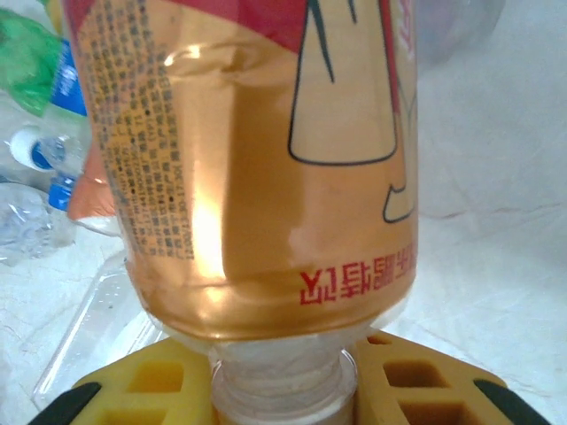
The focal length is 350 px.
### Quick one: depth of the red-and-gold bottle at (x=266, y=177) (mm)? Number only.
45

### nearer the camera? the spot at (x=459, y=64) or the spot at (x=59, y=181)
spot at (x=459, y=64)

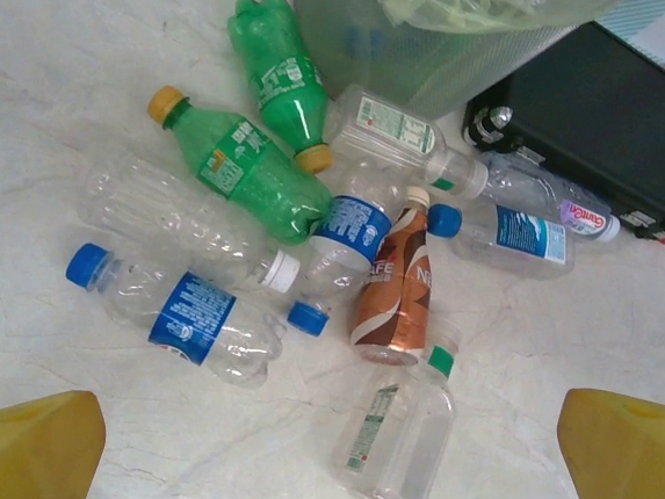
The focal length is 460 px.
### Quick one: depth of the flat black case at (x=606, y=118) (mm)? Number only.
506

### nearer the camera? the spot at (x=111, y=156) or the spot at (x=147, y=318)
spot at (x=147, y=318)

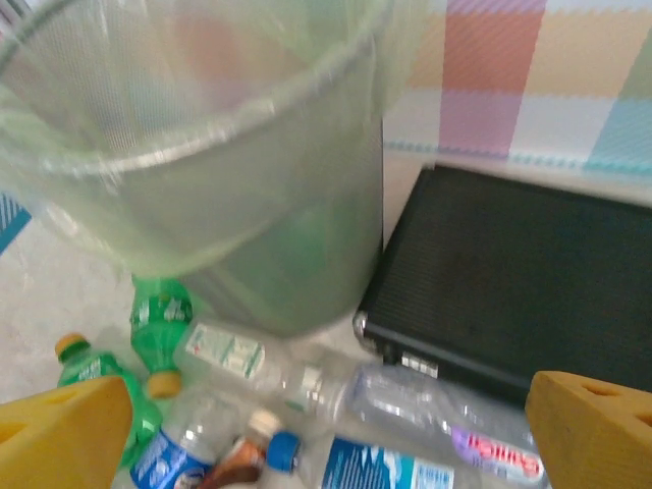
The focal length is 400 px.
### Quick one: depth of the flat black case at (x=510, y=275) (mm)? Number only.
340

### nearer the camera? the spot at (x=266, y=411) or the spot at (x=630, y=338)
spot at (x=630, y=338)

